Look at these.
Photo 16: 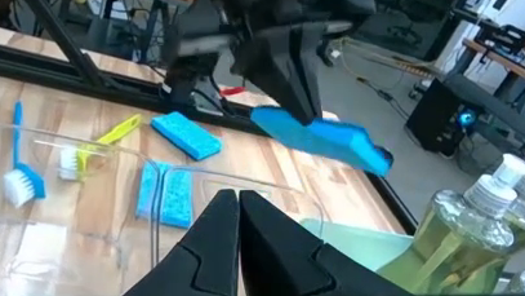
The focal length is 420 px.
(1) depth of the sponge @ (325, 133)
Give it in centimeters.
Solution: about 33 cm
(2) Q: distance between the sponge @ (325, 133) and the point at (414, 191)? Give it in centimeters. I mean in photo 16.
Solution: about 297 cm
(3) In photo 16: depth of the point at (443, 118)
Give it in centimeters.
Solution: about 379 cm
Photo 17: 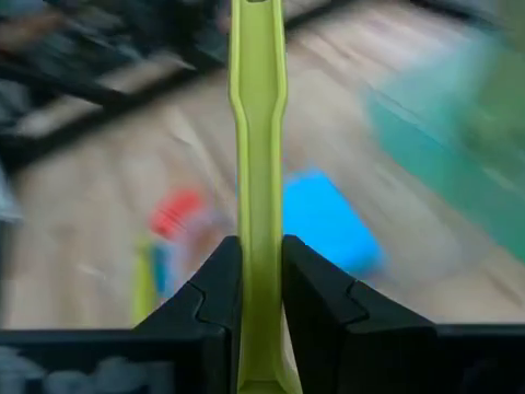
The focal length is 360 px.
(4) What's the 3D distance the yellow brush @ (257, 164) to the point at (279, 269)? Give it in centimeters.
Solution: about 3 cm
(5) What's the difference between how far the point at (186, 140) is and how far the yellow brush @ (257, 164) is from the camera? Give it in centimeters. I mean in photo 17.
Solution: about 38 cm
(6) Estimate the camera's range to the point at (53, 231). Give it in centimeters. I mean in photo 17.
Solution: about 44 cm
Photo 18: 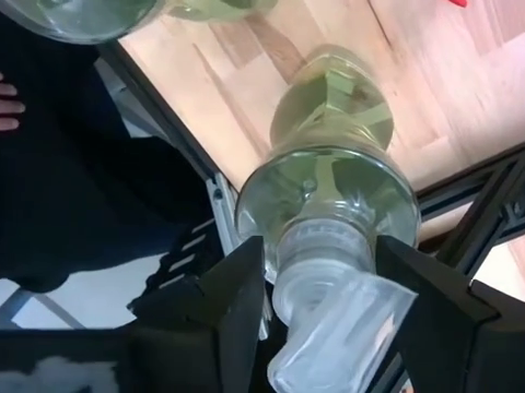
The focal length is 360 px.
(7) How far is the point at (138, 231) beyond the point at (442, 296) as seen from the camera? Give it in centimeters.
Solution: about 57 cm
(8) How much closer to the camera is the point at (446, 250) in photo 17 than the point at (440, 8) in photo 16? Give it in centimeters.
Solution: 462 cm
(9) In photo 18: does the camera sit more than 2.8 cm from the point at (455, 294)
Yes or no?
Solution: yes
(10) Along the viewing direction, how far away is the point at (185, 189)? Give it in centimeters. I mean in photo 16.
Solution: about 54 cm
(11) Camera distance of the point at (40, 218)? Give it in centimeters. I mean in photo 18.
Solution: about 60 cm
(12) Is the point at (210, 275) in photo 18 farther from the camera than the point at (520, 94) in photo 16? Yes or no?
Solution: no
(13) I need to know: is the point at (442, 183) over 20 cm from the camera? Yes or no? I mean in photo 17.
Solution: yes
